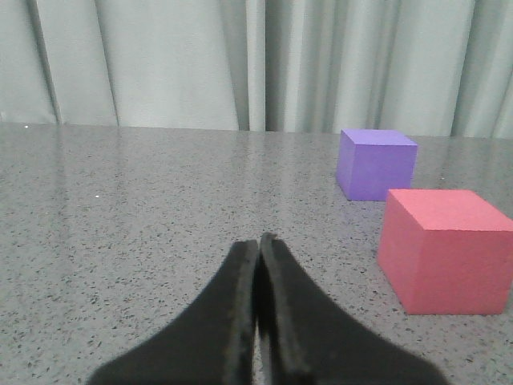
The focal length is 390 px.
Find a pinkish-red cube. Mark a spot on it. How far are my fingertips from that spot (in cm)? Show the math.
Where the fingertips would meet: pixel (255, 288), depth ≈ 11.6 cm
Pinkish-red cube: pixel (446, 250), depth ≈ 22.8 cm
Ahead = object depth - fingertip depth = 22.8 - 11.6 = 11.2 cm
Right of the fingertips ≈ 10.8 cm
Down from the fingertips ≈ 1.0 cm
Straight-line distance = √(ahead² + right² + down²) = √(11.2² + 10.8² + 1.0²) = 15.6 cm
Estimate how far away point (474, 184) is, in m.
0.459
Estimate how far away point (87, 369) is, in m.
0.199
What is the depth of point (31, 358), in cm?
20.5
